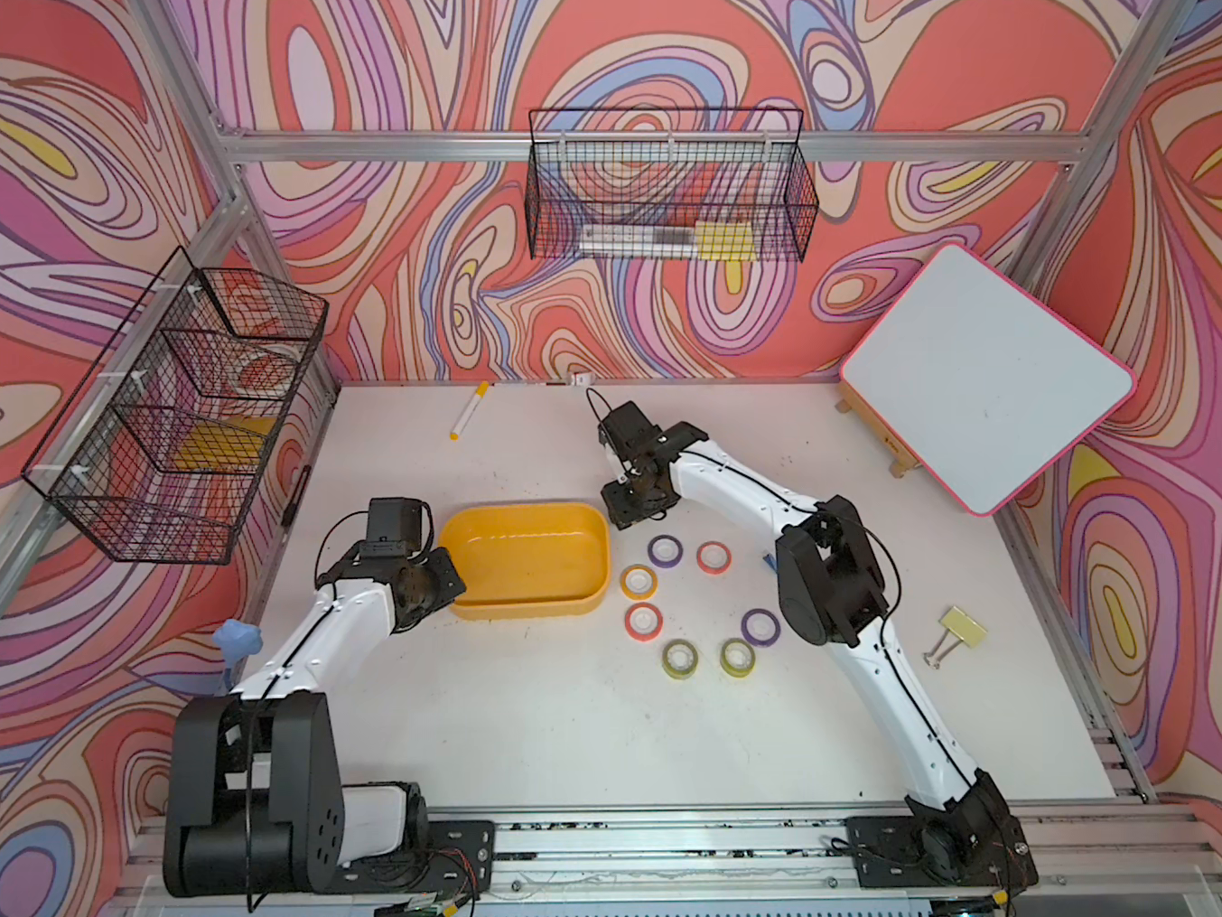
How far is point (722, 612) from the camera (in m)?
0.94
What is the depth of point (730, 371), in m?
1.25
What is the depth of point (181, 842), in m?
0.42
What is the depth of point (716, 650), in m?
0.90
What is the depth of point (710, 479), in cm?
73.2
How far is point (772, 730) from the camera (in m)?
0.85
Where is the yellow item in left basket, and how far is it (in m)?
(225, 443), 0.725 m
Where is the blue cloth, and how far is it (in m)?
(237, 640), 0.670 m
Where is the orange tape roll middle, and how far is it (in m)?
(638, 581), 0.972 m
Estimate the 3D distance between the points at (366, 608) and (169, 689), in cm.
45.0
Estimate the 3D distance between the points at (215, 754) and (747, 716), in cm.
62.4
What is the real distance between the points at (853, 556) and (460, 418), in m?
0.74
